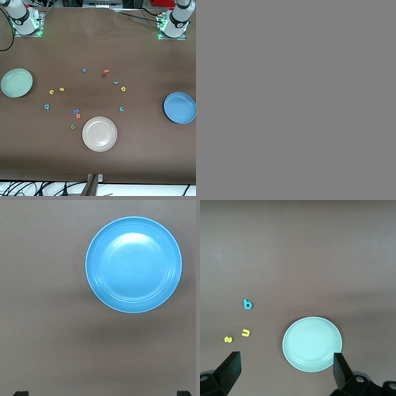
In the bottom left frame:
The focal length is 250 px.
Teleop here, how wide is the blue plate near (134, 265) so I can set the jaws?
About 19.8 centimeters.
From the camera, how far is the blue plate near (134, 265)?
About 52.7 centimeters.
